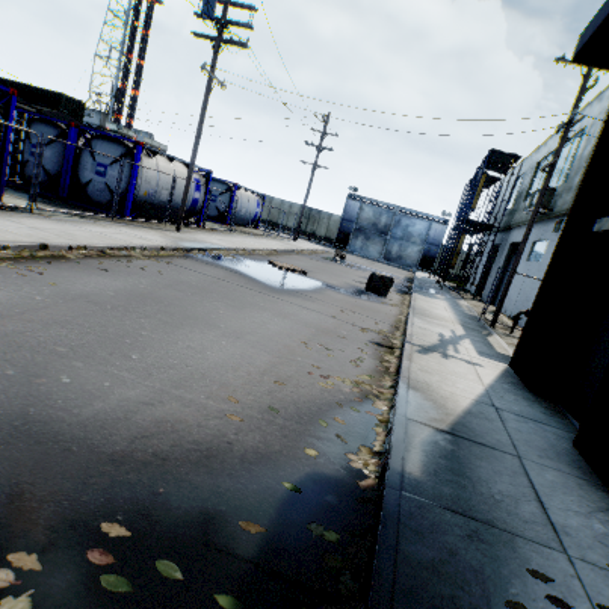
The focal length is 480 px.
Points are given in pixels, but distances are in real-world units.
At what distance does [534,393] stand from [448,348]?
246 cm

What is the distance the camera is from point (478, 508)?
4028 mm

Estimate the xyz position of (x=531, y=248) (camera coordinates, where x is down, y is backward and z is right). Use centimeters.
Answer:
(-268, -2405, 1114)

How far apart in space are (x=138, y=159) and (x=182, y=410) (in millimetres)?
16631

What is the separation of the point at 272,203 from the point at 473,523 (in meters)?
55.9

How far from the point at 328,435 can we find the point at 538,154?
29.9 metres

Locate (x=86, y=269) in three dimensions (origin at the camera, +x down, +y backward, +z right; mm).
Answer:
(-673, -9678, -4343)

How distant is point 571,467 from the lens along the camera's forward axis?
18.5ft

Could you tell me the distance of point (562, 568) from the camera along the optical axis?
3477 mm

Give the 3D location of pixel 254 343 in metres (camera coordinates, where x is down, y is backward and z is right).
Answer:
(0.65, -7.81, -0.80)

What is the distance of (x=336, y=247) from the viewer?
55.1 m

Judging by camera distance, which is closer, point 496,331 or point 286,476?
point 286,476

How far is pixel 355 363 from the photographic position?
829cm

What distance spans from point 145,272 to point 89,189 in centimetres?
1074

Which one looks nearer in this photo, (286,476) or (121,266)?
(286,476)

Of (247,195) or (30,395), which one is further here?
(247,195)

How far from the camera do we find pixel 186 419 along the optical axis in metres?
4.58

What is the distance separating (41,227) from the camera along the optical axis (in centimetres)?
1190

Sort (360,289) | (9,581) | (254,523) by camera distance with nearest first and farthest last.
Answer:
(9,581)
(254,523)
(360,289)

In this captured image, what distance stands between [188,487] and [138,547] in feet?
2.43

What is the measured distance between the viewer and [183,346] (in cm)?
667

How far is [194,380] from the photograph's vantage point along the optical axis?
560 cm

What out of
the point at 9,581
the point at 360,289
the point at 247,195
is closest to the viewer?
the point at 9,581
